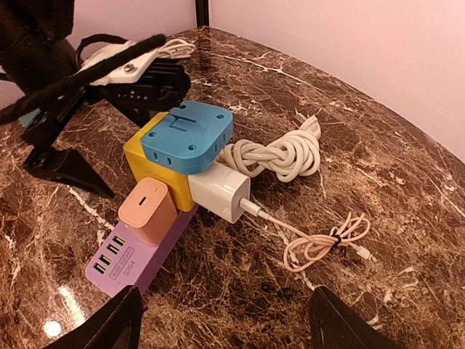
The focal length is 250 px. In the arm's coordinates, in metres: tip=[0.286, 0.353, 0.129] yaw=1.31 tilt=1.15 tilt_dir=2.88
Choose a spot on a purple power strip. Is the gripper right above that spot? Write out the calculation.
Purple power strip: at (123, 262)
Going straight down, the gripper lands at: (226, 328)
Offset right in the image ≈ -0.088 m
Offset up in the image ≈ 0.047 m
Image right, in the arm's axes = (cos(yaw), sin(yaw)) = (cos(1.31), sin(1.31)) = (0.258, 0.966)
Image up, in the arm's axes = (-sin(yaw), cos(yaw)) = (-0.966, 0.258)
Move = offset right × image right + offset up × image up = -0.088 × (0.258, 0.966) + 0.047 × (-0.966, 0.258) = (-0.068, -0.073) m
New position = tip + move = (0.286, 0.353) + (-0.068, -0.073) = (0.218, 0.280) m
Distance to move = √((-0.068)² + (-0.073)²) = 0.100 m
Lined up (within 0.02 m)? 0.100 ≥ 0.02, so no
